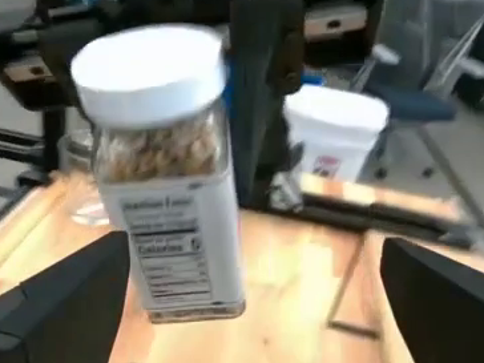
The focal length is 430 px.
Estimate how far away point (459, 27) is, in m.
3.60
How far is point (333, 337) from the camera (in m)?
0.54
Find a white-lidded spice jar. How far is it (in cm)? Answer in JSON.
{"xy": [149, 72], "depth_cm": 11.6}
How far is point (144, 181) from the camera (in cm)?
12.6
